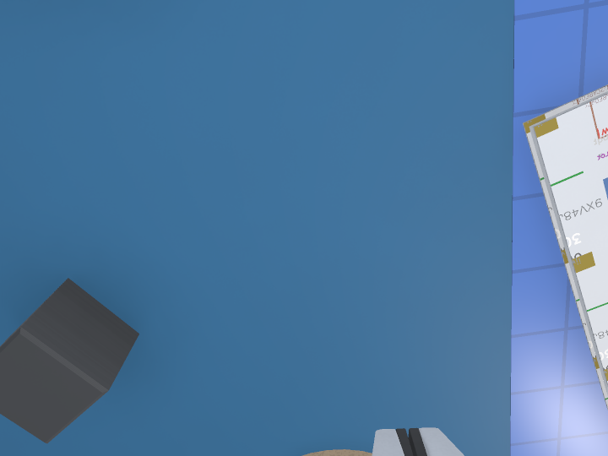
Q1. Estimate how far the point at <306, 420> lies from the point at <313, 308> in the physical scene. Give it in millimetres. Leave out the unit.
A1. 64

Q2. Tell me the depth offset from the block at <61, 361> to the point at <161, 306>. Give it in millimetres. Leave out the unit.
A2. 36

Q3. what is distance of the point at <306, 420> to the camera
Give it in millimetres. Leave out the unit.
A3. 226

Q4. Can you estimate how far the block at <61, 361> is from the point at <43, 312>? Give it in millimetres. Leave out the unit.
A4. 20

